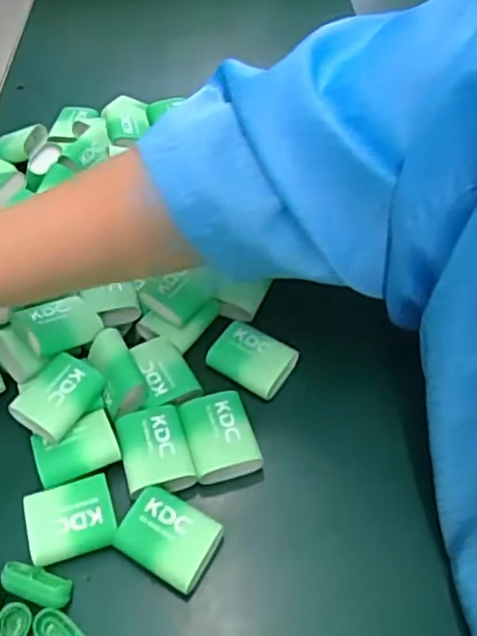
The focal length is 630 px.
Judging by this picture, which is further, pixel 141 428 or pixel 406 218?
pixel 141 428

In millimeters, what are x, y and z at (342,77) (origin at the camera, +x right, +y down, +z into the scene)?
(47, -111, 290)

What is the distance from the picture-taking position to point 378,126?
0.275 m

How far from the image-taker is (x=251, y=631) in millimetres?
322

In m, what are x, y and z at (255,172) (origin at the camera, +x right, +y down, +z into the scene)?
(0.007, -0.068, 0.292)

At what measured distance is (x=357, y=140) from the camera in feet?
0.912

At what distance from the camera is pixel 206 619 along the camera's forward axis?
0.322 metres

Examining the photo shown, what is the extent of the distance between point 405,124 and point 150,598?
0.253 metres

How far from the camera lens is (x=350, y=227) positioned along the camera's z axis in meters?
0.290

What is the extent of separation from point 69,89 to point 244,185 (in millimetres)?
496

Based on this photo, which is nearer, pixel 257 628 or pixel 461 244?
pixel 461 244

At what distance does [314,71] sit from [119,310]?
0.553 ft

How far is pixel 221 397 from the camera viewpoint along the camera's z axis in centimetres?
34.4

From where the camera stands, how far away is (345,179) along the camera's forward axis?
0.281 metres

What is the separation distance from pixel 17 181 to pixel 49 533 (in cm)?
24.1

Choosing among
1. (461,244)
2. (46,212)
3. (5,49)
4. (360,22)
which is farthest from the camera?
(5,49)

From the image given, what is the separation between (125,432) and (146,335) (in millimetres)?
67

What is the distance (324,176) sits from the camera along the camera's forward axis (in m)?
0.284

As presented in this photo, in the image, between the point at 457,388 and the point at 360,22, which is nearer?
the point at 457,388

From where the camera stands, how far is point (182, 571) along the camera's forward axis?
0.294m

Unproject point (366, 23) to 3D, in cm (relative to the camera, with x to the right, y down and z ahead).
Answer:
(6.3, -14.7, 31.4)

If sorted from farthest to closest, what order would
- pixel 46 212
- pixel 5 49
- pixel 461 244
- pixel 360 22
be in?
pixel 5 49 → pixel 360 22 → pixel 46 212 → pixel 461 244

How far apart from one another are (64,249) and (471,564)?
21.9 centimetres
